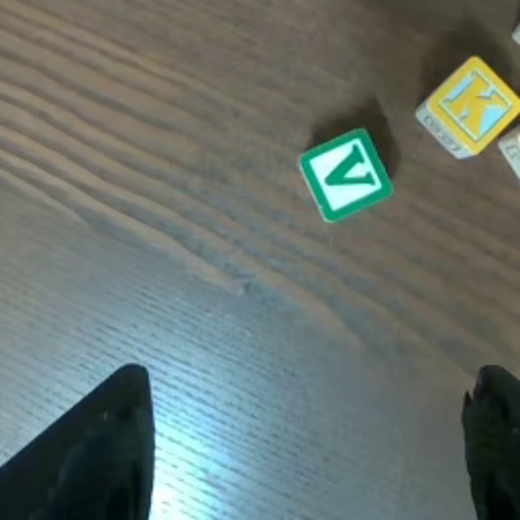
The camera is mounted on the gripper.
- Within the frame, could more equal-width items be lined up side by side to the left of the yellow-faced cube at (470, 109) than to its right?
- yes
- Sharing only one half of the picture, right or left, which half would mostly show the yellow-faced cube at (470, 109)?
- right
